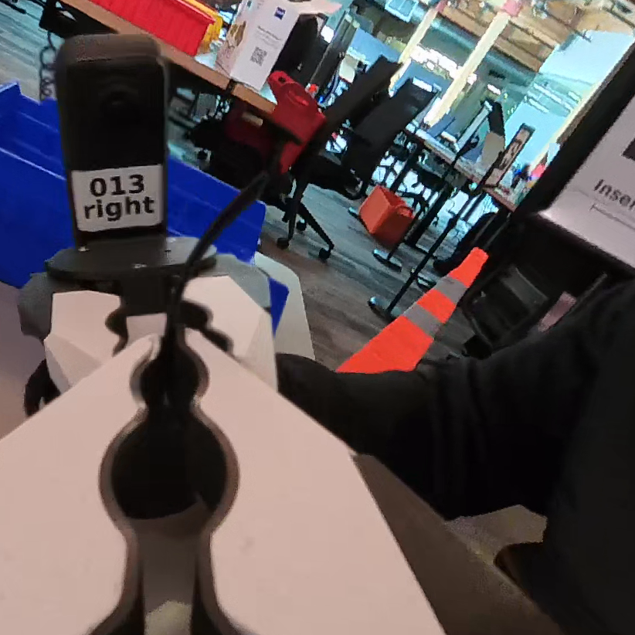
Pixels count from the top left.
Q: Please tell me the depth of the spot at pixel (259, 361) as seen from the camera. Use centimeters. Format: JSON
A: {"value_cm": 19}
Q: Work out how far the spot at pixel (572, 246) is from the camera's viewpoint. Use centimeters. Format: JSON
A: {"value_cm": 72}
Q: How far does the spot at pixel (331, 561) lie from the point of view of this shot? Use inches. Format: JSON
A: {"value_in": 3}
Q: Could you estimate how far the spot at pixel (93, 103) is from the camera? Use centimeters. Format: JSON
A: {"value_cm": 24}
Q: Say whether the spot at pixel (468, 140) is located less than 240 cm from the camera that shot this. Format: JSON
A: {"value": false}
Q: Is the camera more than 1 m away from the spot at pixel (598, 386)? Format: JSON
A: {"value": false}
